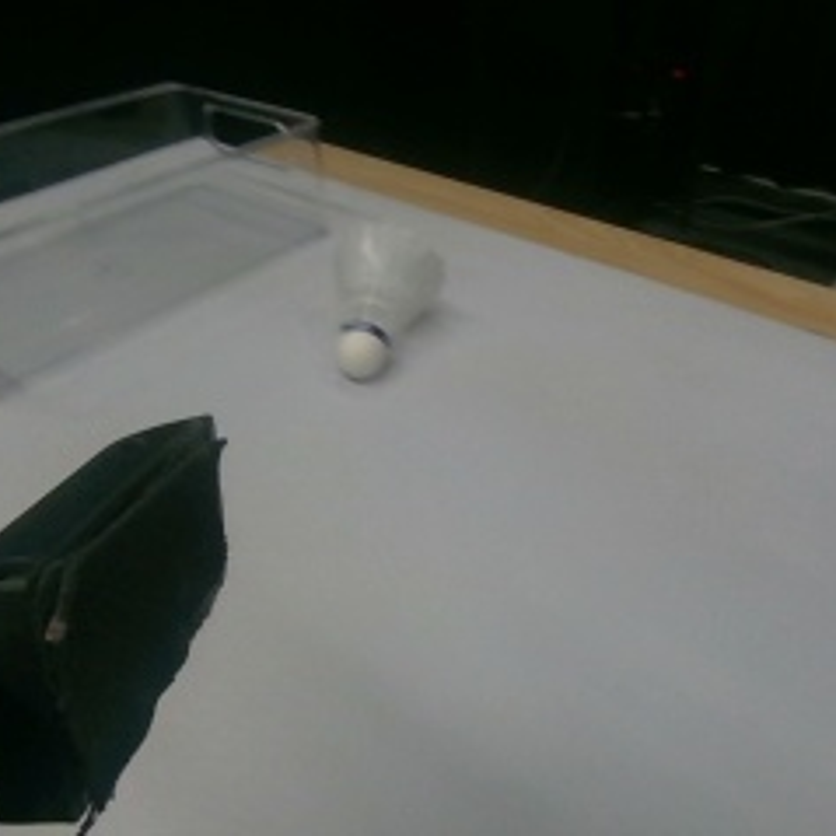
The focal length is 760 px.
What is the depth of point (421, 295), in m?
0.405
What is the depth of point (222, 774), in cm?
23.0
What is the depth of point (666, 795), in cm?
22.3
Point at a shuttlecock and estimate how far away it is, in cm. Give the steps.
Location: (390, 267)
Opposite edges: (390, 225), (390, 358)
Size in pixels = 358 - 225 = 133 px
Actual size ≈ 7.2 cm
Distance = focal length * actual size / size in pixels = 760 * 7.2 / 133 = 41.1 cm
